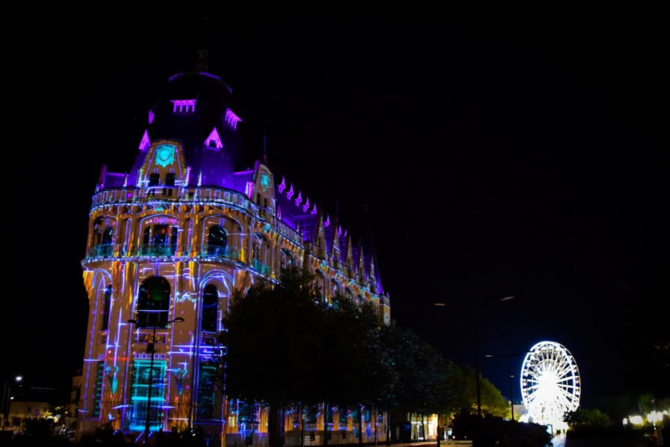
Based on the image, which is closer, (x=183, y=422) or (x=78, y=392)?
(x=183, y=422)

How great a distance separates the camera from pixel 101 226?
200 ft

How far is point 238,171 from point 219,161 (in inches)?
129

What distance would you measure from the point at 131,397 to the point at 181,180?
1963 centimetres

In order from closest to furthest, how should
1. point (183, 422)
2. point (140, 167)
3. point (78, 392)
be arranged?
point (183, 422) → point (140, 167) → point (78, 392)

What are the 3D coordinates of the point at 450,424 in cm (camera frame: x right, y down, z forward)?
(545, 954, 3079)

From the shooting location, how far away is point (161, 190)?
60.0 m

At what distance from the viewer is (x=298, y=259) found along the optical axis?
243 feet

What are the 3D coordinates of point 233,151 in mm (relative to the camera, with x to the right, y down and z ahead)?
(-10532, -7436, 67773)

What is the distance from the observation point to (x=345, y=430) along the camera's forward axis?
75.6 meters

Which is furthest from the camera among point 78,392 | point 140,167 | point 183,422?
point 78,392

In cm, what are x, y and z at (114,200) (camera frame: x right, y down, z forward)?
(-2032, -211, 6021)

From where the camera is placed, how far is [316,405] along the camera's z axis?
176 ft

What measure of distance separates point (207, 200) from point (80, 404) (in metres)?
20.7

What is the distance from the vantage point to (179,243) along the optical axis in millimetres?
58389

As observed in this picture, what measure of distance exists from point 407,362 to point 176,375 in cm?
2764

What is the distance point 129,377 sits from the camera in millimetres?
54908

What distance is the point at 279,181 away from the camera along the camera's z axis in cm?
7842

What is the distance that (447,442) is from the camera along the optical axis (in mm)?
25847

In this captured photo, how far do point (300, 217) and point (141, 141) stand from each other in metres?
22.3

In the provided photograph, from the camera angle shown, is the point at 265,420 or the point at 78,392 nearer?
the point at 265,420

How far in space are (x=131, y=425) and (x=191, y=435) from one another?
13.7 m

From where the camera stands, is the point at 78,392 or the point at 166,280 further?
the point at 78,392
